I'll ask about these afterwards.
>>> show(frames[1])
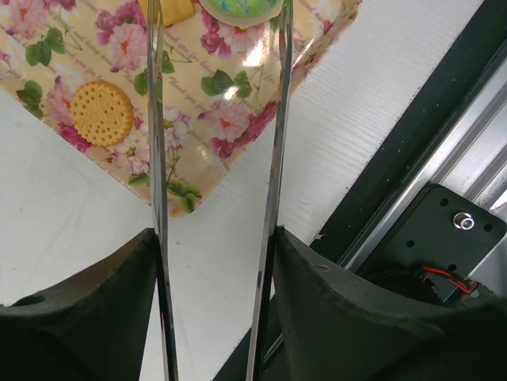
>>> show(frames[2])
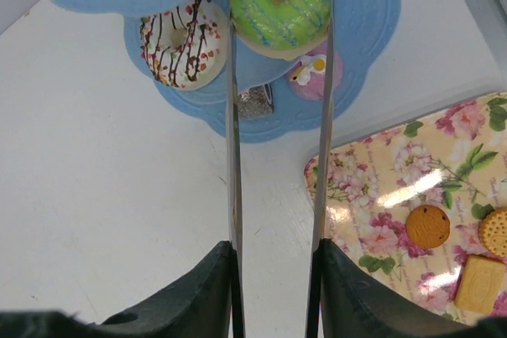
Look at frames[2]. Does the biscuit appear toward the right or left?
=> Right
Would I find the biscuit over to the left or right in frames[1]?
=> Left
